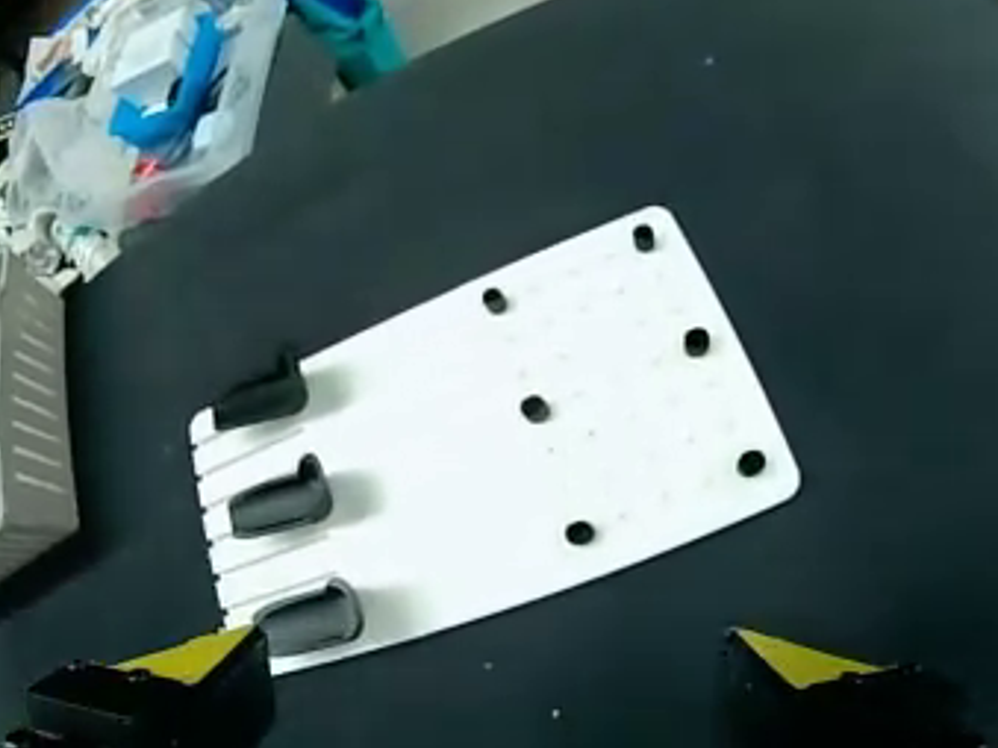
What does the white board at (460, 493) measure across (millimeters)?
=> 161mm
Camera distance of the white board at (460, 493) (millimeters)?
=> 291mm
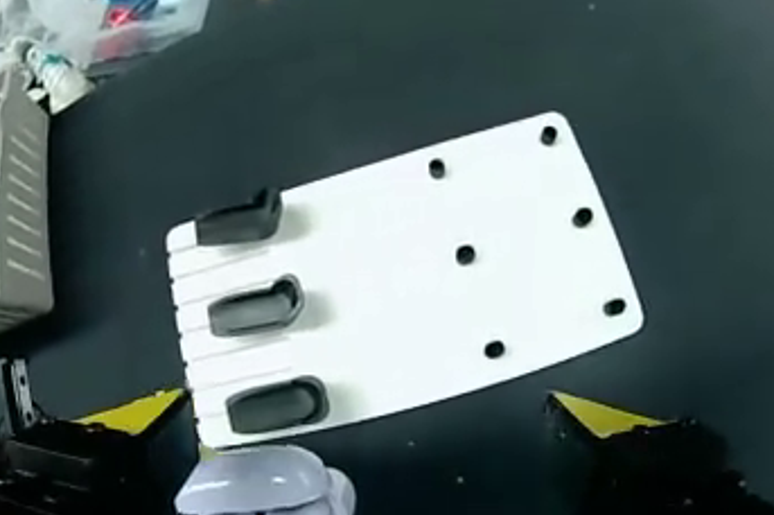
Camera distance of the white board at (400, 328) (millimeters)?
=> 288mm
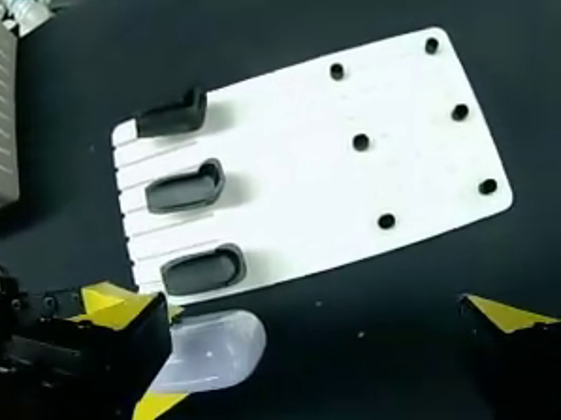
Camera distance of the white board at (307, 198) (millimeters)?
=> 289mm
